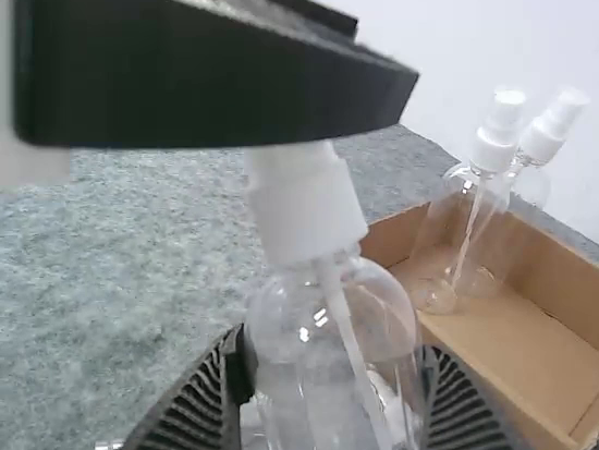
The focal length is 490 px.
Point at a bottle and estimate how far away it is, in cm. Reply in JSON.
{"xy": [330, 327], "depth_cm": 10.5}
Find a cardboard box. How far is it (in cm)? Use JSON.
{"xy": [560, 344], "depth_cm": 33.6}
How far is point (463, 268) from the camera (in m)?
0.320
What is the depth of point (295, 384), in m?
0.110
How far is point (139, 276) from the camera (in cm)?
29.1
